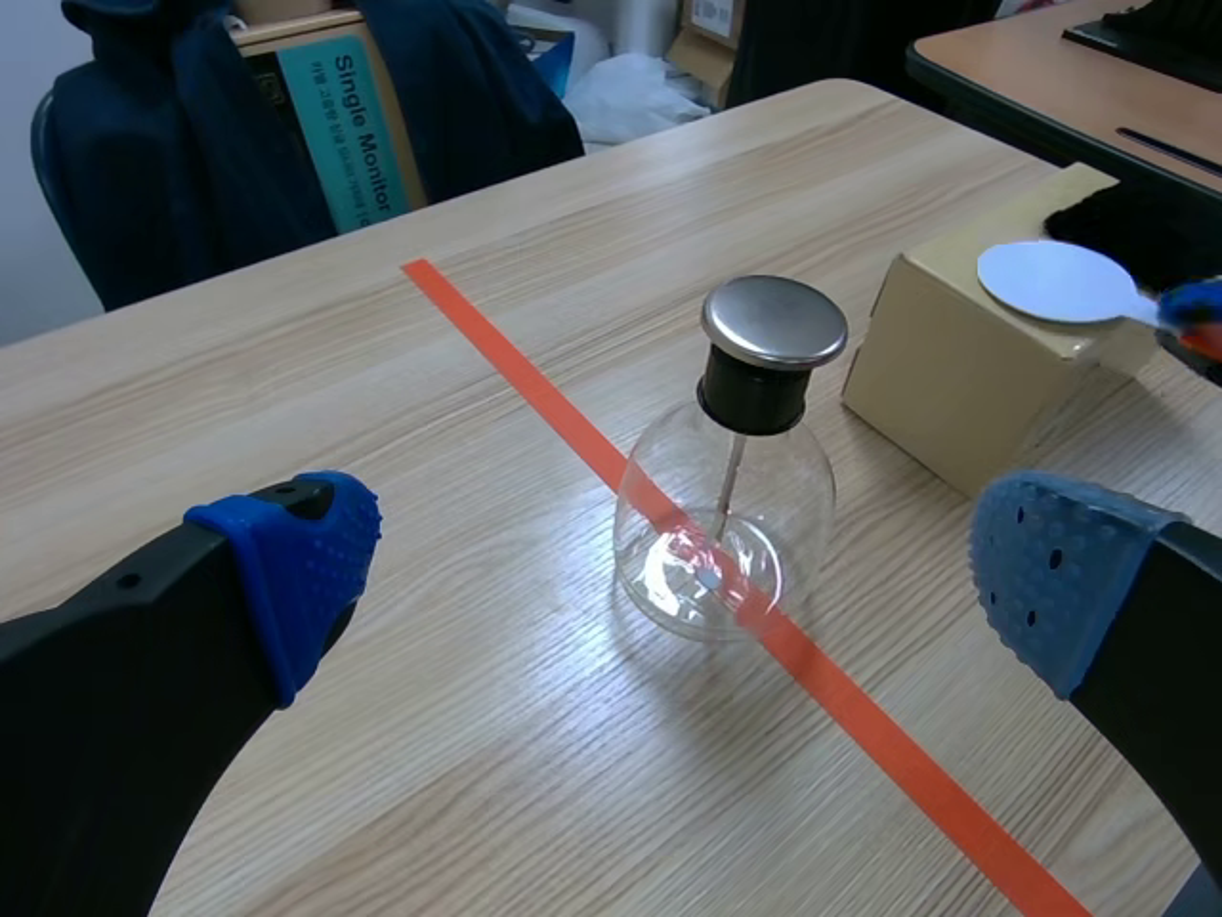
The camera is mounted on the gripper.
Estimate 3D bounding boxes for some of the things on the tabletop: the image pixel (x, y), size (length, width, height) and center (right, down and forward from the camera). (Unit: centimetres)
1. clear glass bottle: [724, 520]; [8.5, 5.9, 15.4]; [4.7, 1.3, 30.0] cm

